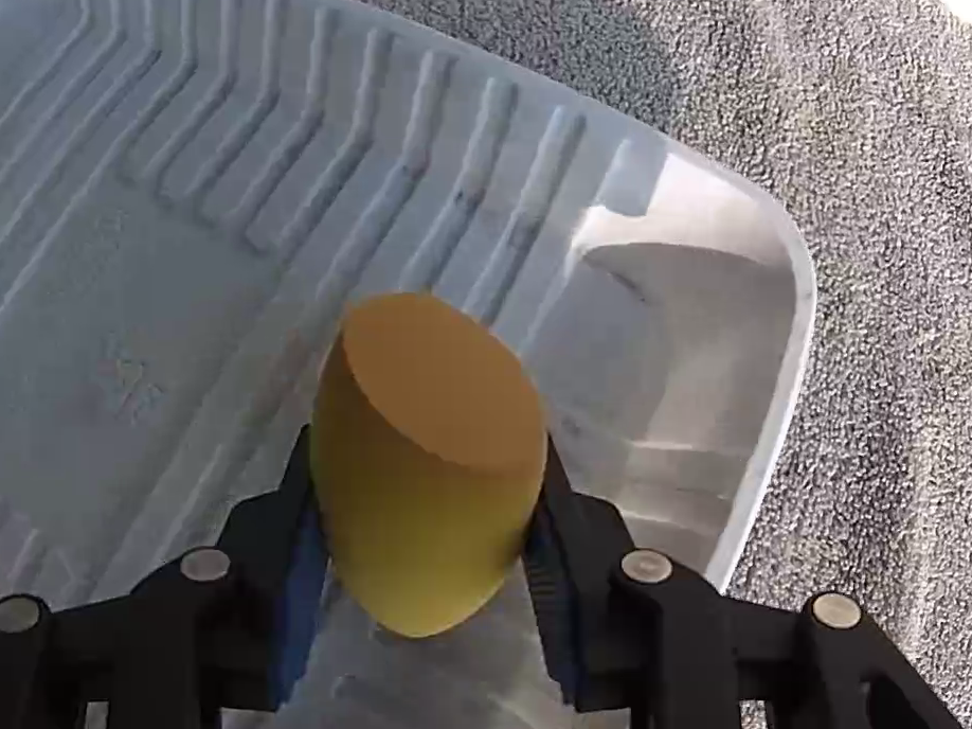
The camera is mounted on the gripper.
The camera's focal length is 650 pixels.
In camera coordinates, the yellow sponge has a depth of 8.4 centimetres.
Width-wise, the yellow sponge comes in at 3.5 centimetres.
